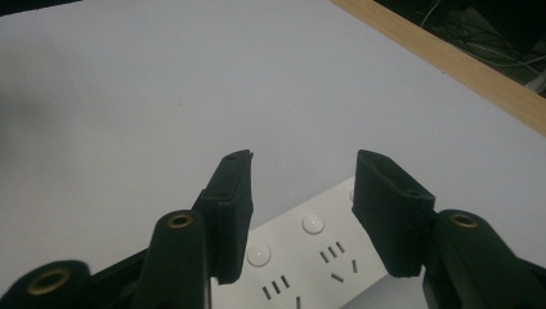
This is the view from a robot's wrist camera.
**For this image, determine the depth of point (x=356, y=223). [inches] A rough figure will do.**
About 8 inches

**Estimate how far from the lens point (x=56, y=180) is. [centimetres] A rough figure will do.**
About 24 centimetres

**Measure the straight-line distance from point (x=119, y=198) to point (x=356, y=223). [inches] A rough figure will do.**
About 7 inches

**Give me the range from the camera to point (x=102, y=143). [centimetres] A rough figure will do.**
About 26 centimetres

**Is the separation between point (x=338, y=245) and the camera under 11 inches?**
Yep

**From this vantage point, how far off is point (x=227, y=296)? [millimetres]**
About 163 millimetres

